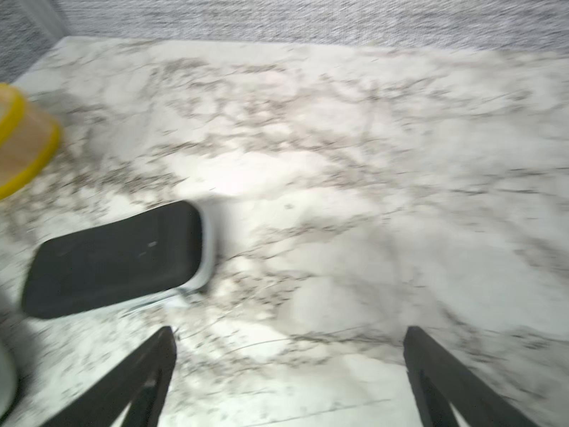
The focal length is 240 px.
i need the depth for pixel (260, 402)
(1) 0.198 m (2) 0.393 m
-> (1)
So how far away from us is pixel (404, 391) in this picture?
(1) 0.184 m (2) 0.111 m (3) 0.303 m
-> (1)
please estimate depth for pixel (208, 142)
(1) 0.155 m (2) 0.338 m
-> (2)
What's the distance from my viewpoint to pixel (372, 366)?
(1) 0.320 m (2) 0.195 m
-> (2)
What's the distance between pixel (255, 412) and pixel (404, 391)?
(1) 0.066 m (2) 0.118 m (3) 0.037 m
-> (2)
